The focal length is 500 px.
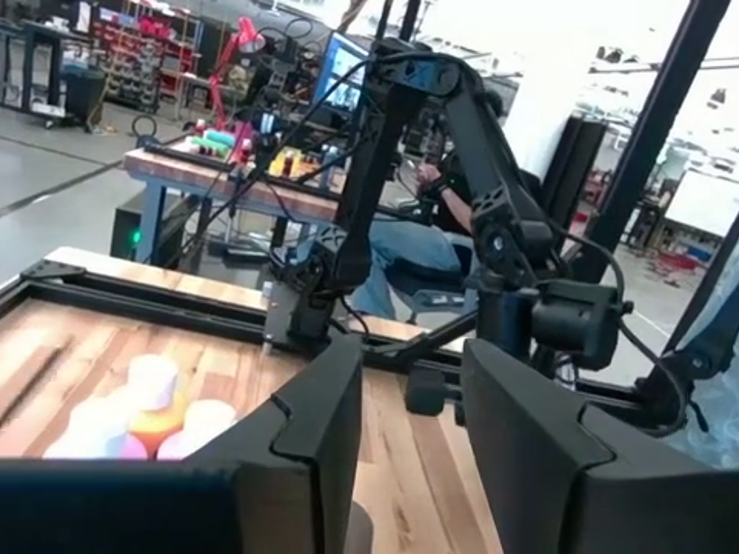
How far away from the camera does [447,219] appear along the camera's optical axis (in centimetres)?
208.8

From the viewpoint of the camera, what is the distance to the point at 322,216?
168.3 centimetres

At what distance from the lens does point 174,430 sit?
0.969ft

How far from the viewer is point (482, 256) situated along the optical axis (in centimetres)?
49.7

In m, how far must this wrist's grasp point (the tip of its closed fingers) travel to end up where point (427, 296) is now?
2.013

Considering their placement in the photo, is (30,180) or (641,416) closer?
(641,416)

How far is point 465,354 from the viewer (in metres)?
0.101

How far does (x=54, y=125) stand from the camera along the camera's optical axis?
499.3 cm

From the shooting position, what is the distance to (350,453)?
88 millimetres

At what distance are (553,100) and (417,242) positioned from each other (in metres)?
3.528

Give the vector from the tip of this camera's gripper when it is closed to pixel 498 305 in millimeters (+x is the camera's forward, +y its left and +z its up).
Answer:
(386, -118, -8)

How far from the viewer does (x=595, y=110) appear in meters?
4.826

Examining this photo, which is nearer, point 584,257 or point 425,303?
point 584,257

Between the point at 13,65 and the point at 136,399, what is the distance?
20.346 feet

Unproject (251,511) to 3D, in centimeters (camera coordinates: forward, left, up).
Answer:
(3.8, 0.9, -1.8)

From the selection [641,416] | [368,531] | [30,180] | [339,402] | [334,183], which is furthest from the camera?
[30,180]

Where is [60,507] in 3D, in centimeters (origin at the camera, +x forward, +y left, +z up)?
(3.5, 2.2, -1.6)

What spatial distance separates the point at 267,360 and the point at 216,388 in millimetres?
96

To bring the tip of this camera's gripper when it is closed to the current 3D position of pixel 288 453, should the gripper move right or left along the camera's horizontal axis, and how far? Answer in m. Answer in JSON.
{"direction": "left", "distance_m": 0.019}

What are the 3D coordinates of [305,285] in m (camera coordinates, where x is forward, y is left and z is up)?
(0.678, 0.087, -0.012)

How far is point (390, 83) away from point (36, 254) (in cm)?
264.5

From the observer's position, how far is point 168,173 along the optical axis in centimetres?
159.0

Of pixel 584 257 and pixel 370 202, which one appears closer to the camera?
pixel 370 202

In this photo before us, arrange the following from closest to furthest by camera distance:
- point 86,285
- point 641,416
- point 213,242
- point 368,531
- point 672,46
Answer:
1. point 368,531
2. point 672,46
3. point 86,285
4. point 641,416
5. point 213,242

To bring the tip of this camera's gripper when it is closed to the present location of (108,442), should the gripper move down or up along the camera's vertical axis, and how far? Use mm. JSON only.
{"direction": "down", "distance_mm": 63}

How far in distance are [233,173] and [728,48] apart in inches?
171.40

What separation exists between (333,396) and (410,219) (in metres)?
1.935
